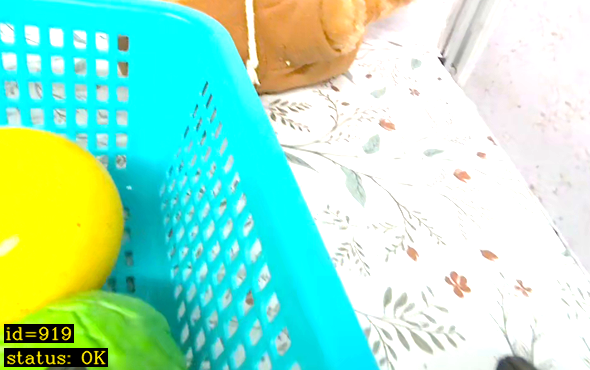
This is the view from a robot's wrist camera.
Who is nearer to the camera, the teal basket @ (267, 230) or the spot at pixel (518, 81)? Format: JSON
{"value": "teal basket @ (267, 230)"}
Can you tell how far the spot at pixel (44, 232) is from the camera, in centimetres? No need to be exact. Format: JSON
{"value_cm": 18}
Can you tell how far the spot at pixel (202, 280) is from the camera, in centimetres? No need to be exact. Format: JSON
{"value_cm": 20}
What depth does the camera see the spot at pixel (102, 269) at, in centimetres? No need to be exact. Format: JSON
{"value_cm": 20}
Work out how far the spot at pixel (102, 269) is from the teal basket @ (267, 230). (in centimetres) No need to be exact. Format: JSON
{"value_cm": 10}
